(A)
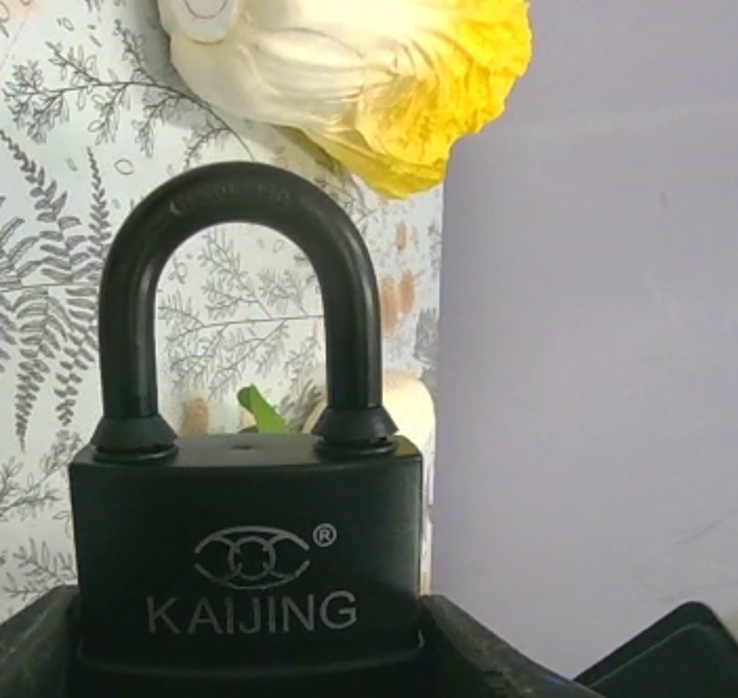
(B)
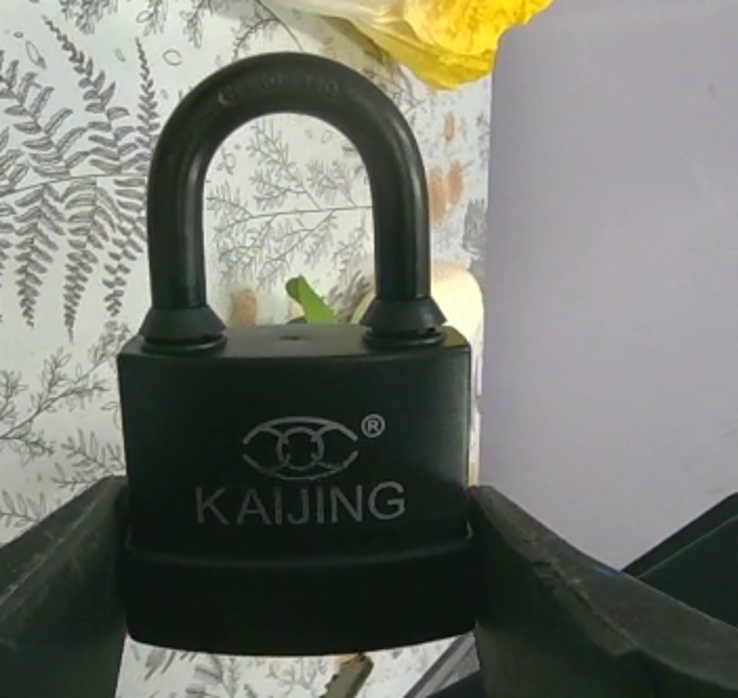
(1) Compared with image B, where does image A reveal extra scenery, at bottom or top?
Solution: top
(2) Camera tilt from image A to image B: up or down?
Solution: down
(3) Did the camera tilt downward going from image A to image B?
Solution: yes
